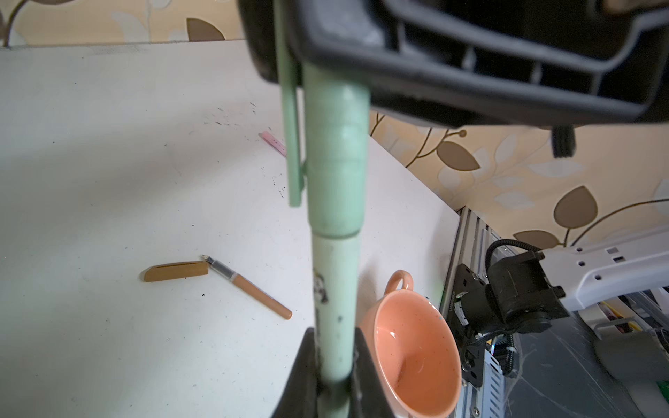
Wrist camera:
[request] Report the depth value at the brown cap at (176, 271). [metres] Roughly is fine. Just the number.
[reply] 0.25
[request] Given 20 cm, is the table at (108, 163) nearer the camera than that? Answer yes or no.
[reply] no
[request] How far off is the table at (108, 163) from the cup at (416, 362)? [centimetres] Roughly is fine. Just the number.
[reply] 46
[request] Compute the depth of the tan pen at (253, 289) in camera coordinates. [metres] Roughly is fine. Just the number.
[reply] 0.28
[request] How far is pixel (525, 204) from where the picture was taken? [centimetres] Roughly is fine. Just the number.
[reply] 57
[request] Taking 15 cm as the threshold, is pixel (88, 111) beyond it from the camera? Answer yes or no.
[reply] yes
